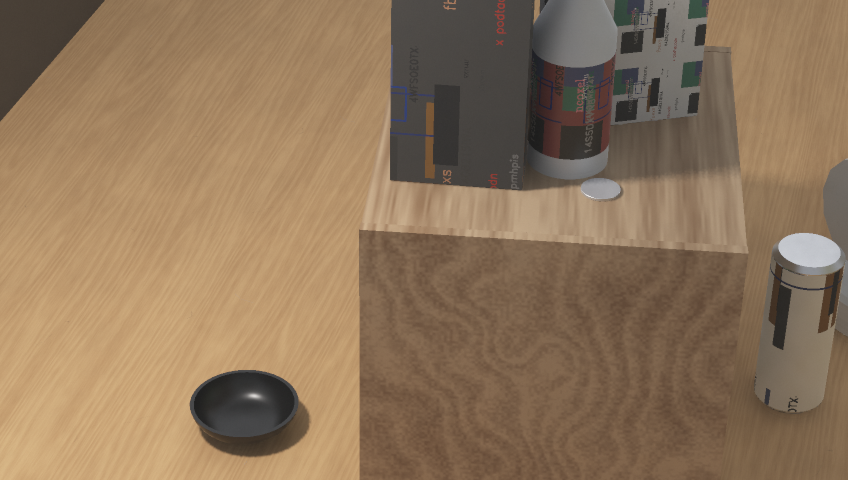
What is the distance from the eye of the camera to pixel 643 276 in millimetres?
1258

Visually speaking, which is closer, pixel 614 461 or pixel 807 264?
pixel 614 461

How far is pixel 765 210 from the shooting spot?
5.777 ft

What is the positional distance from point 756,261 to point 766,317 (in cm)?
20.5

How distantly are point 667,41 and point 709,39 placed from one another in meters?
0.697

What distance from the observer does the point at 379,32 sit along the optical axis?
202.7cm

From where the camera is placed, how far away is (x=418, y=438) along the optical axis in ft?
4.413

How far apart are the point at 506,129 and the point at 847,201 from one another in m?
0.405

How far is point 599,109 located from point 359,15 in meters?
0.801

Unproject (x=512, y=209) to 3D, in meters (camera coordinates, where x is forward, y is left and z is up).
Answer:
(1.281, -0.056, 0.019)

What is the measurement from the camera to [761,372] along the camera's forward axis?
1518 millimetres

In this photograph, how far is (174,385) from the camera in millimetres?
1540

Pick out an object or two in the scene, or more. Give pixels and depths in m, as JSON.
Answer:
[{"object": "coin", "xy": [600, 189], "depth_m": 1.298}]

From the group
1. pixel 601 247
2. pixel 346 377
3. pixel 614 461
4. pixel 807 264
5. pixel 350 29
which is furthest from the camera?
pixel 350 29

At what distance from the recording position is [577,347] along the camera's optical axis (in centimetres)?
129.3

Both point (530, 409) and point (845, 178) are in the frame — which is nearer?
point (530, 409)

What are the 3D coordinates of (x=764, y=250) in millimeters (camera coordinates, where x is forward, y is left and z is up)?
(1708, -289, -9)

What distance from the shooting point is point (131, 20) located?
2040mm
